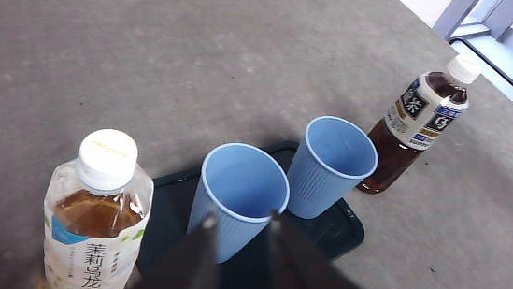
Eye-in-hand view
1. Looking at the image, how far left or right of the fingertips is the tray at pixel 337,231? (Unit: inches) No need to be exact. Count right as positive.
4
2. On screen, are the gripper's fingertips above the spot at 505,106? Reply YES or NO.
NO
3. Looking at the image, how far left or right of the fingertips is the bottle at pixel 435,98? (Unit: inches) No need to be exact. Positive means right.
8
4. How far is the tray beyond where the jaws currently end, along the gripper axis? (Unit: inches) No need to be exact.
13
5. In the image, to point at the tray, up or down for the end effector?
down
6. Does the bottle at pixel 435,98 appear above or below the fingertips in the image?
above
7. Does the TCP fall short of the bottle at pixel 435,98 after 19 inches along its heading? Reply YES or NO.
NO
